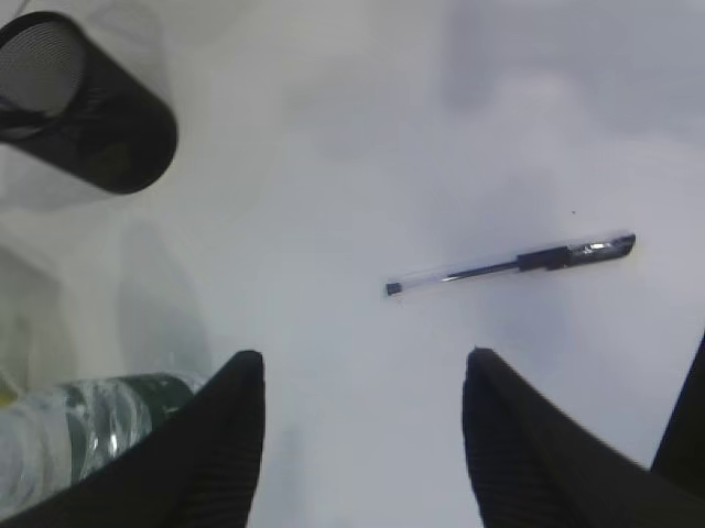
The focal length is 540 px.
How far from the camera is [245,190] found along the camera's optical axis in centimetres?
38.6

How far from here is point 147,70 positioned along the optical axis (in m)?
0.425

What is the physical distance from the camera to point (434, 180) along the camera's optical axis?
0.357 m

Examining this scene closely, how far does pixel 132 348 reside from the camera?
0.379 metres

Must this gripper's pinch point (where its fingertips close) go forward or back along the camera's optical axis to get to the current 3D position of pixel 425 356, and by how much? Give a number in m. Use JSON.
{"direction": "forward", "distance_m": 0.214}

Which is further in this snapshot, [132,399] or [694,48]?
[694,48]

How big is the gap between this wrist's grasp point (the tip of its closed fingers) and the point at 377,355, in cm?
22.4

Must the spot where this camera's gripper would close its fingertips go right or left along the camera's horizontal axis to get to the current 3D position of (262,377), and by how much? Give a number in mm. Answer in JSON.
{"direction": "left", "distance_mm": 22}

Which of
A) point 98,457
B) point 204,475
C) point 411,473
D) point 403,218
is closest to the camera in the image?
point 204,475

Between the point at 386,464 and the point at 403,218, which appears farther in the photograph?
the point at 403,218

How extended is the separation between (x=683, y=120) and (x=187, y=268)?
0.334 metres

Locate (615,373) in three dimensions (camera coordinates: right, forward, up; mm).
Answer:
(149, 311, -72)

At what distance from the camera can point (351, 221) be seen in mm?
363

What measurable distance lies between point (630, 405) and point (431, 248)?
5.64 inches

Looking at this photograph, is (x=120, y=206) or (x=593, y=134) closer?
(x=593, y=134)

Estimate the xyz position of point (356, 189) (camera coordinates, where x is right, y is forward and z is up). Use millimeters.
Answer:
(2, 368, 39)

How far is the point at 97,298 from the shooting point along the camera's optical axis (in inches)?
15.48

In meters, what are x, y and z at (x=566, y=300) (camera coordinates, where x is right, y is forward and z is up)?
(0.128, 0.325, -0.033)

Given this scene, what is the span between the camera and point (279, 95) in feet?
1.298

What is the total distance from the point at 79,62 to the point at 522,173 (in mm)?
277

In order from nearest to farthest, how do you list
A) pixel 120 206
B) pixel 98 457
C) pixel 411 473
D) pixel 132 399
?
pixel 98 457 < pixel 132 399 < pixel 411 473 < pixel 120 206

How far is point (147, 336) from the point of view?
379mm

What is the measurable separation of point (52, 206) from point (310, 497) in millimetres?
288

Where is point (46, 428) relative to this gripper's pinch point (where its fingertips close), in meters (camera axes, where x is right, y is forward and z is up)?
(-0.131, 0.110, -0.045)

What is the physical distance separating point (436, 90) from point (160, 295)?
23.9 cm

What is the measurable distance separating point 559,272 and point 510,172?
0.230 feet

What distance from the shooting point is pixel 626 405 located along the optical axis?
30.7 cm
